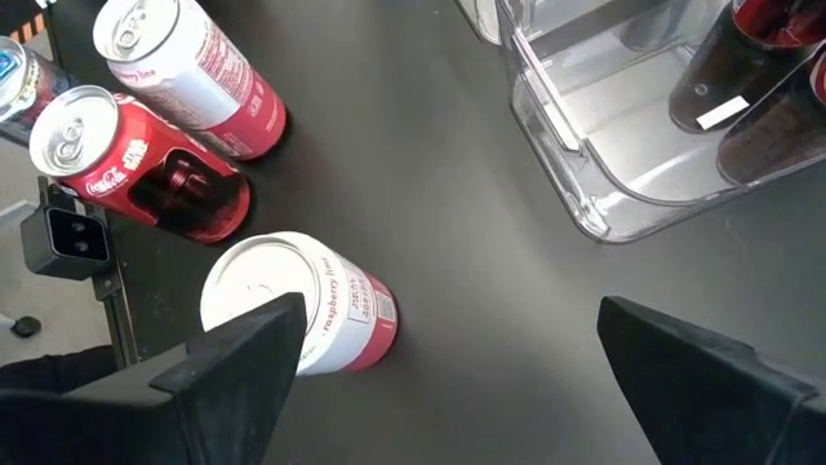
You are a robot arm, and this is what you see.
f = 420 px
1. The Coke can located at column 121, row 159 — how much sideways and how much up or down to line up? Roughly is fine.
left by 17 cm; up by 2 cm
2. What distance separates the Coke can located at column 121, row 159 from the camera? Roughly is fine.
~22 cm
